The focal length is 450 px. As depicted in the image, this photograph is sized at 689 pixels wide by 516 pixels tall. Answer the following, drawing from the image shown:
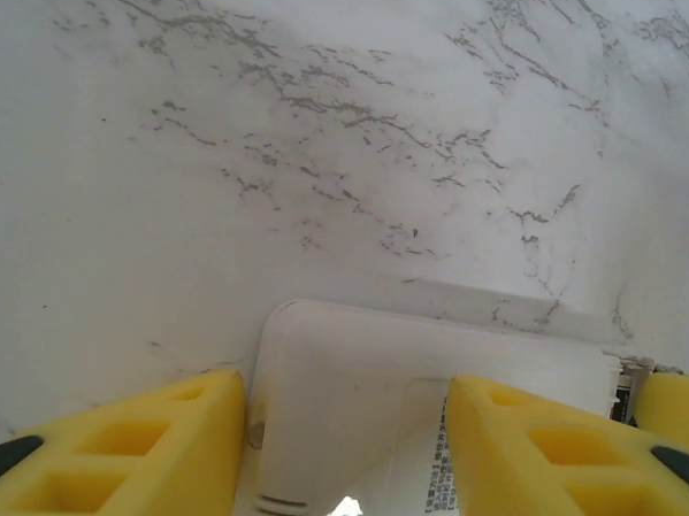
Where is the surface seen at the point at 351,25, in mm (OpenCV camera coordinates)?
(2, -53, 102)

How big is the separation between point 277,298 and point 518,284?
0.072 metres

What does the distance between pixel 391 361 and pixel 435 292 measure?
0.032 m

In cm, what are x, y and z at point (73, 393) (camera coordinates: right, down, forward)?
(-4.9, 2.4, 8.0)

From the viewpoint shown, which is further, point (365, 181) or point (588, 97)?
point (588, 97)

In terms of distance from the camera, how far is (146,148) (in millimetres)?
84

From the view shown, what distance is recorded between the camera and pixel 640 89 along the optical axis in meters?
0.152

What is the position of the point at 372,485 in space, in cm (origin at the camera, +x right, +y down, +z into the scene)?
(0.5, 4.5, 8.9)

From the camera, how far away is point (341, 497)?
0.087 m

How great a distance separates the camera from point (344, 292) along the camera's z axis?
0.342ft

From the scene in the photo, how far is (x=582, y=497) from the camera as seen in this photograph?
5.7cm

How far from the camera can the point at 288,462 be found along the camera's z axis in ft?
0.273

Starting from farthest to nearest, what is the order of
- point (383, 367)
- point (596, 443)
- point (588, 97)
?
point (588, 97), point (383, 367), point (596, 443)

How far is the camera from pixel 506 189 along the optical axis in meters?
0.126

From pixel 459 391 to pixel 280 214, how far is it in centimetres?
5.1

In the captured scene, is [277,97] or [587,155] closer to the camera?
[277,97]

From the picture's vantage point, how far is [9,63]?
0.074 metres

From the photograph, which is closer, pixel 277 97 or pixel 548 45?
pixel 277 97

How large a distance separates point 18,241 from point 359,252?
0.066m

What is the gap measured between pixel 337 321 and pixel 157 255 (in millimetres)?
37

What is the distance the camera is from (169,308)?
8.7 centimetres

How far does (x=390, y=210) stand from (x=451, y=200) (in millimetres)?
19

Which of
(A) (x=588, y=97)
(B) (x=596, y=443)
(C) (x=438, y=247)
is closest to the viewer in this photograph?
(B) (x=596, y=443)
